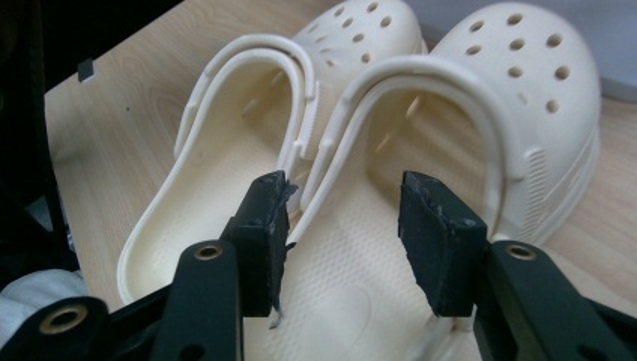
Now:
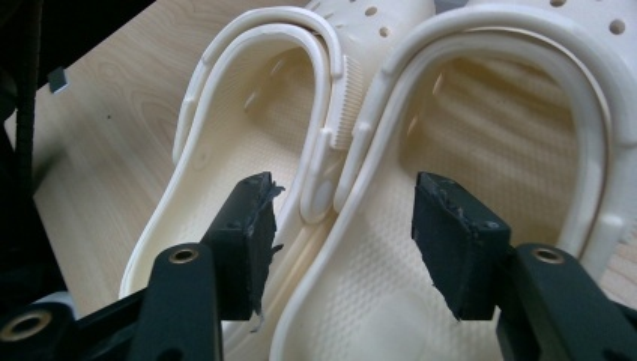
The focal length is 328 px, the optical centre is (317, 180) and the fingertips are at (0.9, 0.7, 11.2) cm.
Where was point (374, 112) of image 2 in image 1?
[336, 131]
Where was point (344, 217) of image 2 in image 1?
[306, 218]
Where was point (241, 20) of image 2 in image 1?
[237, 43]
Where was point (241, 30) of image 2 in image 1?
[237, 51]
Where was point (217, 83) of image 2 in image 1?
[215, 93]
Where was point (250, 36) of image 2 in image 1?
[243, 57]
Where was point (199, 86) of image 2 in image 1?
[200, 94]
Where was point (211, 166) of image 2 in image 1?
[207, 162]
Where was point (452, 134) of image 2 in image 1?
[420, 153]
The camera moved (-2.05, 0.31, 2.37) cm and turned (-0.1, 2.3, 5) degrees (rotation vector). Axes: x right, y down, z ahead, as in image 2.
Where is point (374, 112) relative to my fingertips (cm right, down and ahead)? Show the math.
In image 1: (336, 131)
Lens distortion: small
Corrected for the turn = (336, 131) rotated by (0.1, -2.3, -5) degrees = (318, 130)
Shift in x = 318 - 374 = -56 px
Pixels from centre = 318 - 317 = 1 px
Depth = (focal length * move right - pixels from centre * move ahead) / shift = (328 * (-2.05) - 1 * 2.37) / (-56) = (-672.4 - 2.37) / (-56) = -674.77 / (-56) = 12.0 cm
Right of the camera = (x - centre x) * depth / focal length = (374 - 317) * 12.0 / 328 = 2.1 cm
Down from the camera = (y - centre y) * depth / focal length = (112 - 180) * 12.0 / 328 = -2.5 cm
From the fingertips = (right, down, depth) - fingertips = (2.1, -2.5, 12.0) - (0.9, 0.7, 11.2) = (1.2, -3.2, 0.8) cm
Between the fingers? no
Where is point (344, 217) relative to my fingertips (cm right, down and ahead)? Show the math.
In image 1: (306, 218)
Lens distortion: small
Corrected for the turn = (306, 218) rotated by (0.1, -2.3, -5) degrees = (296, 219)
Shift in x = 296 - 344 = -48 px
Pixels from centre = 296 - 317 = -21 px
Depth = (focal length * move right - pixels from centre * move ahead) / shift = (328 * (-2.05) - (-21) * 2.37) / (-48) = (-672.4 - (-49.77)) / (-48) = -622.63 / (-48) = 13.0 cm
Right of the camera = (x - centre x) * depth / focal length = (344 - 317) * 13.0 / 328 = 1.1 cm
Down from the camera = (y - centre y) * depth / focal length = (217 - 180) * 13.0 / 328 = 1.5 cm
From the fingertips = (right, down, depth) - fingertips = (1.1, 1.5, 13.0) - (0.9, 0.7, 11.2) = (0.2, 0.8, 1.8) cm
Between the fingers? maybe
